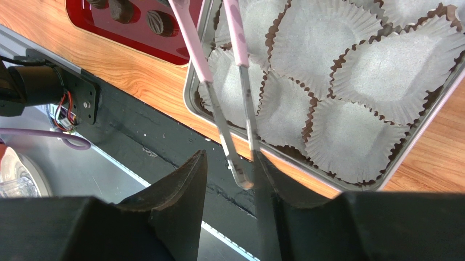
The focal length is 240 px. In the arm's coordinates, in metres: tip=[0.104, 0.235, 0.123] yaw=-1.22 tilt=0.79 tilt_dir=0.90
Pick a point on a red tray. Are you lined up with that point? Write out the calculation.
Red tray: pixel (133, 34)
Where the gripper would land if it went straight down: (269, 130)
Offset right in the image ≈ -0.199 m
Offset up in the image ≈ 0.104 m
Image right, in the arm's axes = (cos(yaw), sin(yaw)) = (cos(-1.22), sin(-1.22)) = (0.344, -0.939)
Image up, in the arm's axes = (-sin(yaw), cos(yaw)) = (0.939, 0.344)
Move = offset right × image right + offset up × image up = -0.199 × (0.344, -0.939) + 0.104 × (0.939, 0.344) = (0.029, 0.223) m
New position = tip + move = (0.104, 0.235) + (0.029, 0.223) = (0.133, 0.458) m
Distance to move = √(0.029² + 0.223²) = 0.225 m
Lined up (within 0.02 m)? 0.225 ≥ 0.02, so no
